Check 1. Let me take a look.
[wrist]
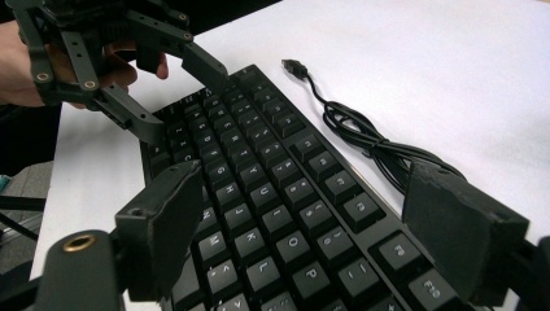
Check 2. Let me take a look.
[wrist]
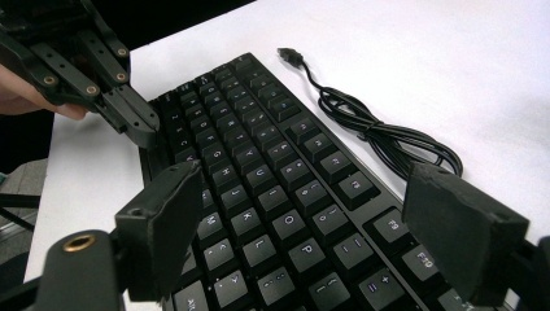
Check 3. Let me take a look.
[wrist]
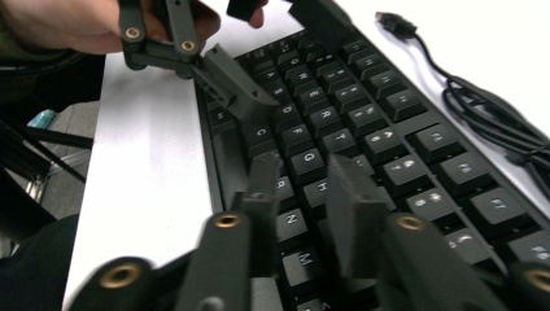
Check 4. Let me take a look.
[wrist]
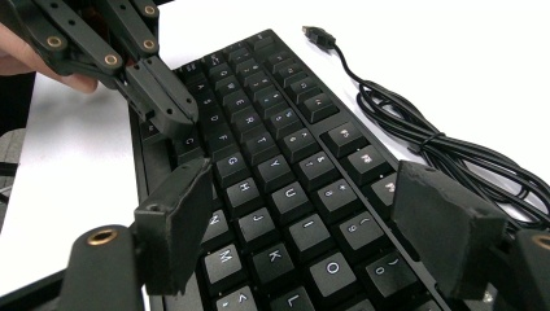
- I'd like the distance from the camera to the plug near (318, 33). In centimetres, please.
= 23.4
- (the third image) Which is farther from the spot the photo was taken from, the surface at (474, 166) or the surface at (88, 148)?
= surface at (88, 148)
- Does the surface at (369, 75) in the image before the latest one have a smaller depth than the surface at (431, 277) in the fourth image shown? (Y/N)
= N.
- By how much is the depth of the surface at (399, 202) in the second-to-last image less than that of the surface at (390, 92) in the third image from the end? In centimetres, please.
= 10.3
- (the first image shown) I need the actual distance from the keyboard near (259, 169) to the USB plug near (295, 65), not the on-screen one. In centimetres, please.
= 14.3
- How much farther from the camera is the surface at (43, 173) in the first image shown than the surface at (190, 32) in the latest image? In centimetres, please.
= 111.1
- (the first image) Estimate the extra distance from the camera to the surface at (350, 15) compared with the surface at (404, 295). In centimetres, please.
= 23.4
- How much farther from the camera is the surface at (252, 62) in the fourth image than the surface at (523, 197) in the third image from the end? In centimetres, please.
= 6.0
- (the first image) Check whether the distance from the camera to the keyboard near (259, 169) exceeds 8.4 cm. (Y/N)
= Y.
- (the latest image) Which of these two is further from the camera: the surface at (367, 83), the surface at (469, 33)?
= surface at (469, 33)
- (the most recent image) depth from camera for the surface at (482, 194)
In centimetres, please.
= 12.9
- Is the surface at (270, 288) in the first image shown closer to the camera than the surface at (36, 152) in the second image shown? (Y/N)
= Y.
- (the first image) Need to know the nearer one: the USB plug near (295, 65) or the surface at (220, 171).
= surface at (220, 171)
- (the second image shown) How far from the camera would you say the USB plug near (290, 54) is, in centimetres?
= 28.1
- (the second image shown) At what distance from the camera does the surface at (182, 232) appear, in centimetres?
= 7.5
